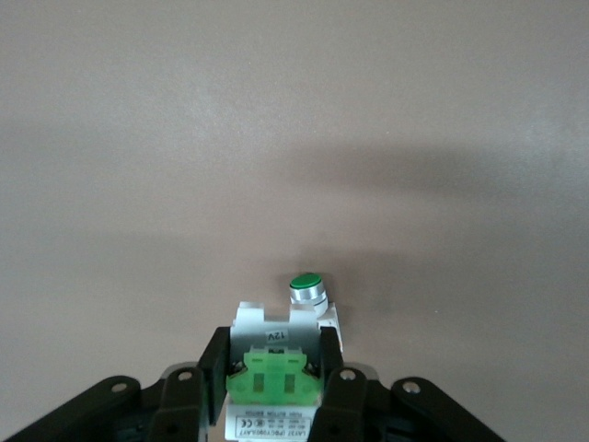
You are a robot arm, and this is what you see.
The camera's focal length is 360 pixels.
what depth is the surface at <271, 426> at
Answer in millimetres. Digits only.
136
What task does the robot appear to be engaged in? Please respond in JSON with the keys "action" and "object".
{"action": "holding or grasping with the gripper", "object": "push-button switch component"}
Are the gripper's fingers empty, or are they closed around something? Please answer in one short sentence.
The fingers are closed around an object.
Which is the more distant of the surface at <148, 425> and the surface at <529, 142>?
surface at <529, 142>
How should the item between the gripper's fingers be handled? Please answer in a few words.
Grip its sides firmly but gently.
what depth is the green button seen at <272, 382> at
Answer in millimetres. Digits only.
136
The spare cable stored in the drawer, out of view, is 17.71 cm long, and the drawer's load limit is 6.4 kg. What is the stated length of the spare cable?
The spare cable is stated to be 17.71 cm long.
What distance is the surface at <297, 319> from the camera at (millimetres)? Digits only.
148
